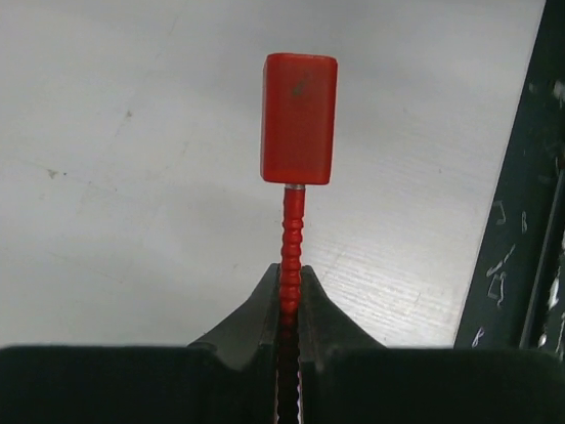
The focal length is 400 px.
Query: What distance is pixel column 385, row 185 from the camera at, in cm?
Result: 24.3 cm or so.
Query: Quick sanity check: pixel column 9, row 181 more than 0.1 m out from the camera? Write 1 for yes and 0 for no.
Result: 1
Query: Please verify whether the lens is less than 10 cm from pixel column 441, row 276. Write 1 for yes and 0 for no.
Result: 0
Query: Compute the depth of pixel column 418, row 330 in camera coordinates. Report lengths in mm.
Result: Close to 219 mm.
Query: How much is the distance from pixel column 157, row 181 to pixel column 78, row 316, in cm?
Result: 9.2 cm
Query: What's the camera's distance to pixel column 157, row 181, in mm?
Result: Estimated at 254 mm.
